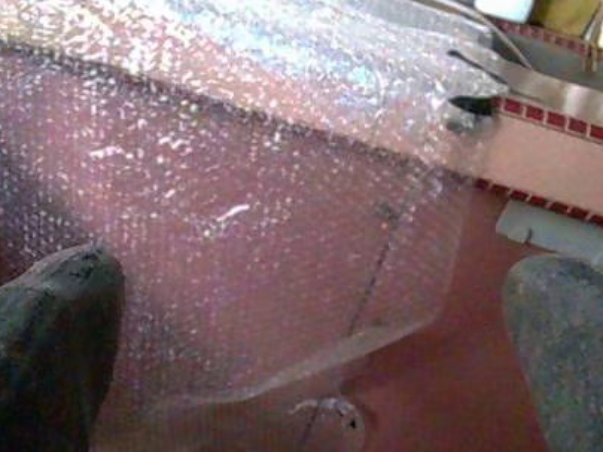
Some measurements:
Estimate depth: the surface at [520, 103]. (in m)
Answer: 0.551 m
What's the z-distance of the surface at [85, 440] from the camera? (in m)
Answer: 0.077 m
quick q: the surface at [377, 268] under 0.87 m from the cam? Return a boolean.
Answer: True
Which is at a greater distance from the camera, the surface at [355, 171] or the surface at [79, 387]?
Answer: The surface at [355, 171]
is the surface at [70, 318] closer than 0.18 m to the camera
Return a boolean.
Answer: True
Could you tell me how far apart the surface at [85, 440] and the surface at [358, 292] really are? (in m)
Answer: 0.551 m
